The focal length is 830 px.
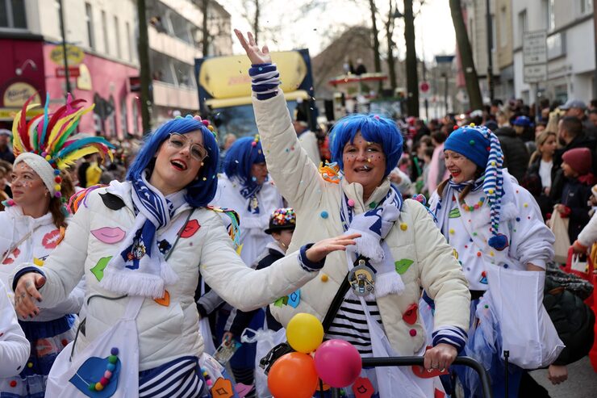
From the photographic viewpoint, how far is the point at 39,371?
441cm

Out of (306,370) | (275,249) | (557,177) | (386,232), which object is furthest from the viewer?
(557,177)

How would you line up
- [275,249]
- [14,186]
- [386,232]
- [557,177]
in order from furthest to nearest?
1. [557,177]
2. [275,249]
3. [14,186]
4. [386,232]

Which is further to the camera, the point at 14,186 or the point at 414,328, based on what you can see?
the point at 14,186

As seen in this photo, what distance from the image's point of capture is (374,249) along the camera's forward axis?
133 inches

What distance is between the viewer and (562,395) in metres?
6.33

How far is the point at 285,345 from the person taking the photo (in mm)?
3359

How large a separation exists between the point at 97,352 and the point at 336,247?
3.42 feet

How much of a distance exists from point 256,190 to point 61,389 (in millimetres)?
4054

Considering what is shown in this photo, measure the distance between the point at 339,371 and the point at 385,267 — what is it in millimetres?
743

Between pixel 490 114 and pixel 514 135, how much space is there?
8286 mm

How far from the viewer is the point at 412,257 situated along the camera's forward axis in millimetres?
3553

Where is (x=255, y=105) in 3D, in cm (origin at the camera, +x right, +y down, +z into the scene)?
(-18, -38, 340)

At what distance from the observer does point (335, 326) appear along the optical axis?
3527 millimetres

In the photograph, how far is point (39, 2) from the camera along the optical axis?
30.9m

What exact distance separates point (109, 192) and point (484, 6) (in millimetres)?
42884

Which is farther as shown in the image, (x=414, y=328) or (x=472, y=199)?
(x=472, y=199)

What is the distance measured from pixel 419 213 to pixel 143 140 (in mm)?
1272

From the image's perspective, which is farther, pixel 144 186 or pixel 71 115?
pixel 71 115

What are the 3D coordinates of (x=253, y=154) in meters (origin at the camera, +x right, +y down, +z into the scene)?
(-0.39, -0.38, 7.14)

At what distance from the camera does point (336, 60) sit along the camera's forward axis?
176 feet

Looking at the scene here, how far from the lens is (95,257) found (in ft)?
10.7

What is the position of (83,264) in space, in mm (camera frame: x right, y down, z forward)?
(-875, 266, 3371)
